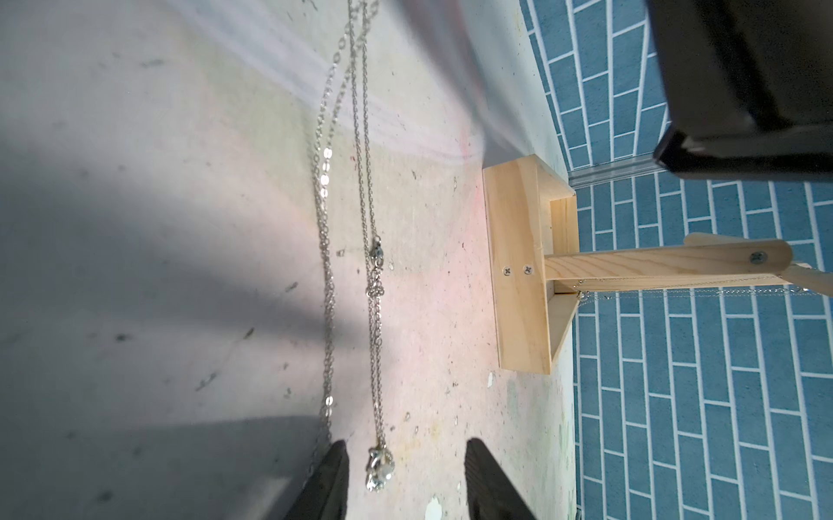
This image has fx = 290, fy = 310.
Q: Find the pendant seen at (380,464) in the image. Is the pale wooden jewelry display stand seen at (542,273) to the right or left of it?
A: Right.
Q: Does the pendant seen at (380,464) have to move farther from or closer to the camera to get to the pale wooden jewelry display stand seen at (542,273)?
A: Farther.
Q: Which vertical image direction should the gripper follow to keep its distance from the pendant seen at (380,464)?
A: Up.
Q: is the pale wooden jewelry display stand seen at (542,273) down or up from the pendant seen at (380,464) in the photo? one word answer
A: Up.
